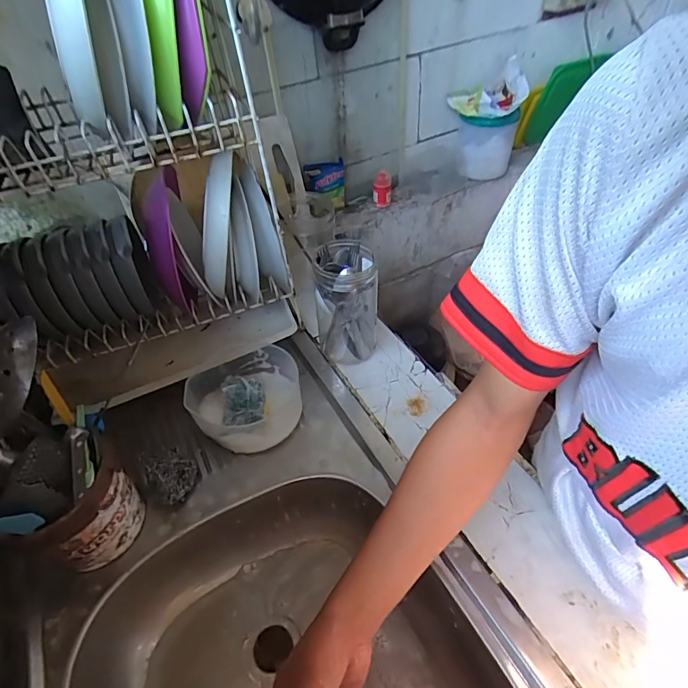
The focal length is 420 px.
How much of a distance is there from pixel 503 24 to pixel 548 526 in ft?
3.628

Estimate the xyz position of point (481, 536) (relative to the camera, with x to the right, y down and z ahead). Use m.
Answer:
(0.155, 0.217, 0.478)

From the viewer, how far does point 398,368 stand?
656 millimetres

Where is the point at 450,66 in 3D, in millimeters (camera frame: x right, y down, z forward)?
(252, -657, 1005)

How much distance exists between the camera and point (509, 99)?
1.051 meters

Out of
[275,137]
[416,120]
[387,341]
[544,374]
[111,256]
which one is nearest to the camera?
[544,374]

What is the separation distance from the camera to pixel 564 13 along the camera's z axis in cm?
103.9

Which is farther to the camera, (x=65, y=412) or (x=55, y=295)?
(x=55, y=295)

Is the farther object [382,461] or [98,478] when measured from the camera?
[382,461]

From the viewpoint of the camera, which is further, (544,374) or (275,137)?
(275,137)

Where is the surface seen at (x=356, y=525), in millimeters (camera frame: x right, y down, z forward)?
(17, 254, 595)

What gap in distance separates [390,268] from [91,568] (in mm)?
905

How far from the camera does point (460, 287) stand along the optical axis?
322mm

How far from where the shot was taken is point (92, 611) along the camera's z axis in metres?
0.448

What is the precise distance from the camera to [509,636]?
0.415 m

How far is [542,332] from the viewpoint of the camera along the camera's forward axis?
28.3 cm

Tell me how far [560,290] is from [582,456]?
139 mm

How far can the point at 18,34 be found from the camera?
63.3 cm

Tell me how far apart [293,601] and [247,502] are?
144 mm

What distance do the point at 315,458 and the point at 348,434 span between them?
5.6 centimetres

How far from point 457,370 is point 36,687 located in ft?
2.921

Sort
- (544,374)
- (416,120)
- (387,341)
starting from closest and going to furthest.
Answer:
(544,374)
(387,341)
(416,120)

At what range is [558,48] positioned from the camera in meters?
1.080
